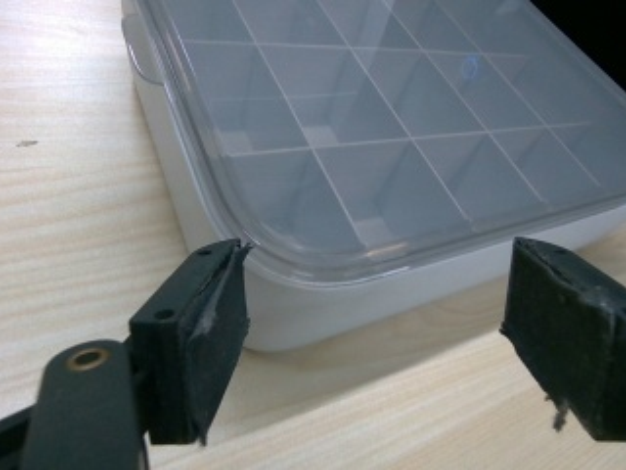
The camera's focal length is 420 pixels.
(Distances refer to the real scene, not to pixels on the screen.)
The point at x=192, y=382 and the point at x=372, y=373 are 15.4 centimeters apart.
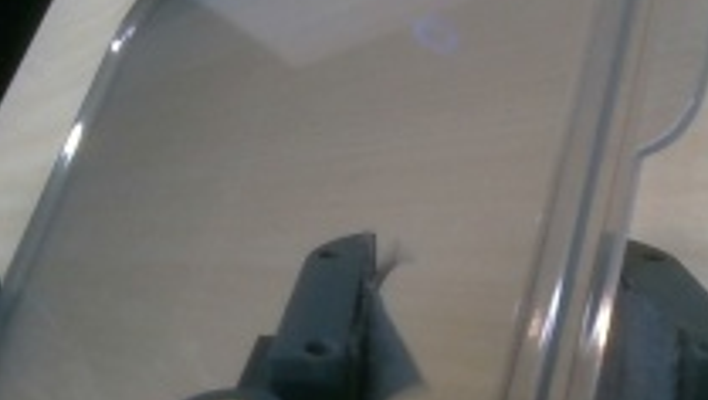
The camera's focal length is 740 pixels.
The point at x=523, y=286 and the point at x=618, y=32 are 5.2 centimeters apart.
